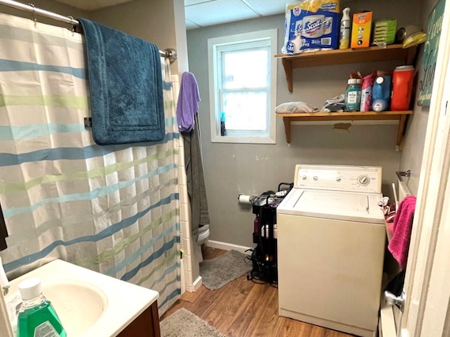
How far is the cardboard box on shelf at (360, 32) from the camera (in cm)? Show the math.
Endpoints: (363, 11), (359, 48)
Physical span ≈ 23.5 cm
Span in pixels = √((363 − 359)² + (48 − 11)²) = 37 px
Focal length ≈ 280 px
Depth = focal length × physical span / span in pixels = 280 × 23.5 / 37 = 177.8 cm
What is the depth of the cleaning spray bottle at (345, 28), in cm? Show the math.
Endpoints: (346, 7), (343, 49)
Physical span ≈ 28.0 cm
Span in pixels = √((346 − 343)² + (49 − 7)²) = 42 px
Depth = focal length × physical span / span in pixels = 280 × 28.0 / 42 = 186.7 cm
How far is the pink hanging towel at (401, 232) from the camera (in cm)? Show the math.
Endpoints: (411, 195), (400, 268)
Physical span ≈ 33.0 cm
Span in pixels = √((411 − 400)² + (268 − 195)²) = 74 px
Depth = focal length × physical span / span in pixels = 280 × 33.0 / 74 = 124.9 cm
